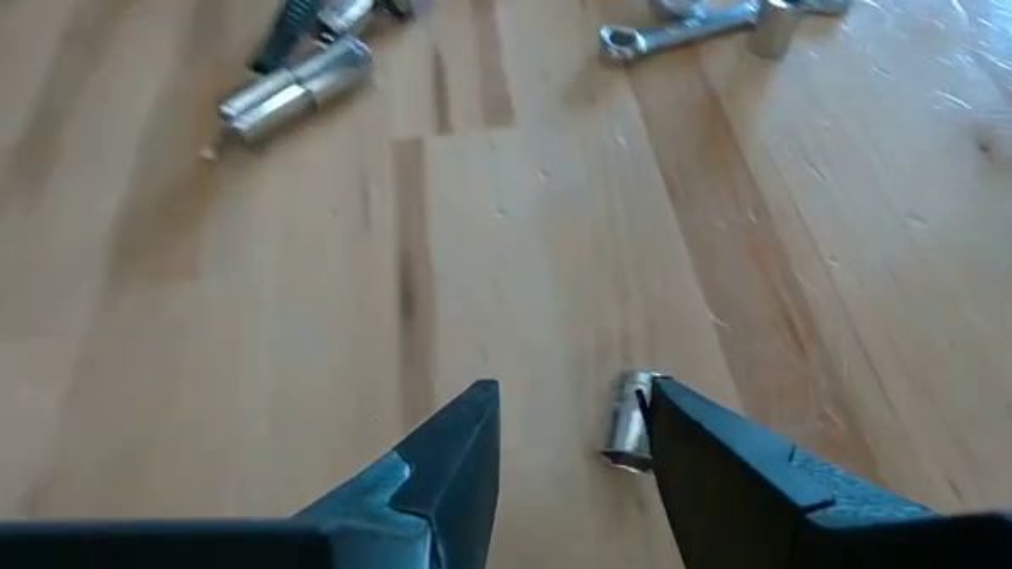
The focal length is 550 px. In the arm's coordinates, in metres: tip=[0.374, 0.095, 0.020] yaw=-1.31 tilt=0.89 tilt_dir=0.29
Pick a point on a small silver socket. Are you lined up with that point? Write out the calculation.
Small silver socket: pixel (629, 422)
Going straight down, the gripper lands at: (574, 449)
Error right in the image ≈ 0.014 m
Error up in the image ≈ 0.007 m
Image right, in the arm's axes = (cos(yaw), sin(yaw)) = (cos(-1.31), sin(-1.31)) = (0.258, -0.966)
Image up, in the arm's axes = (-sin(yaw), cos(yaw)) = (0.966, 0.258)
Move = error right × image right + error up × image up = 0.014 × (0.258, -0.966) + 0.007 × (0.966, 0.258) = (0.010, -0.012) m
Target = tip + move = (0.374, 0.095) + (0.010, -0.012) = (0.384, 0.083) m
Length of the move = √(0.010² + (-0.012)²) = 0.016 m
Lined up (within 0.02 m)? 0.016 < 0.02, so yes
